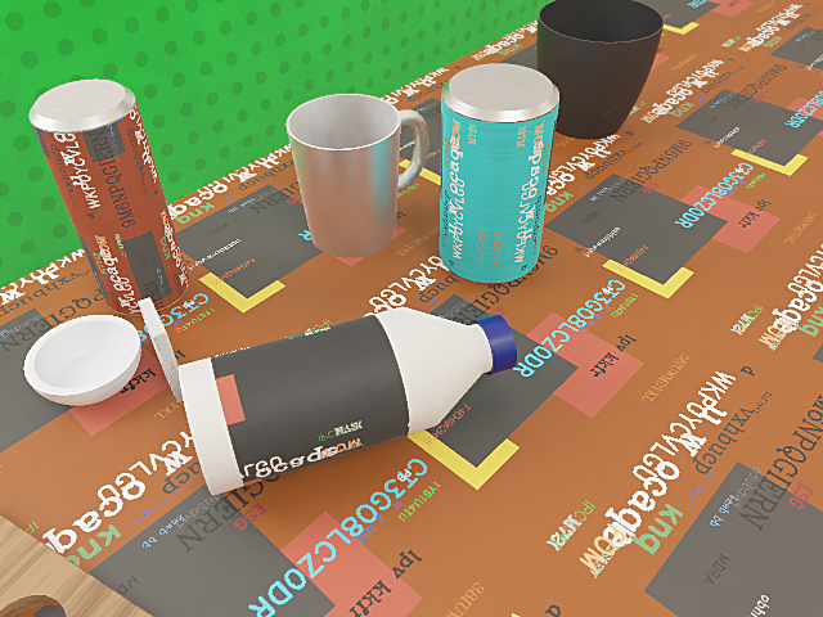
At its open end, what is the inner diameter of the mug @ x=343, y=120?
Approximately 0.068m
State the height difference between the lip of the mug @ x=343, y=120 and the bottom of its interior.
Approximately 0.079m
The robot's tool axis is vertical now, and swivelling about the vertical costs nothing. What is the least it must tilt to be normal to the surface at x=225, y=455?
Approximately 68°
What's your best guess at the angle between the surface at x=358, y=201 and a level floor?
Approximately 86°
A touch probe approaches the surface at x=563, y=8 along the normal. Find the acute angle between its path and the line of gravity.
Approximately 89°
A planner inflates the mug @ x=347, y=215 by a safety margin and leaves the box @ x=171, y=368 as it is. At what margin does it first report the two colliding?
Approximately 0.125m
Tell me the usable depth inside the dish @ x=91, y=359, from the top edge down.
Approximately 0.017m
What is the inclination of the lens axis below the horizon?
Approximately 43°
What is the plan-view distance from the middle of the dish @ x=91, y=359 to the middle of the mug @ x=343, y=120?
Approximately 0.195m
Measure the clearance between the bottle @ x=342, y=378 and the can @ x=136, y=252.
Approximately 0.093m
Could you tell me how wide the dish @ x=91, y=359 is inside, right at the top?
Approximately 0.051m
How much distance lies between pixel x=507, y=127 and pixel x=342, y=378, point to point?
Approximately 0.161m
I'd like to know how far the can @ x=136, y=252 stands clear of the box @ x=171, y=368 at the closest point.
Approximately 0.044m
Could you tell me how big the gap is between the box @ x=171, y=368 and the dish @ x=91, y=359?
Approximately 0.008m
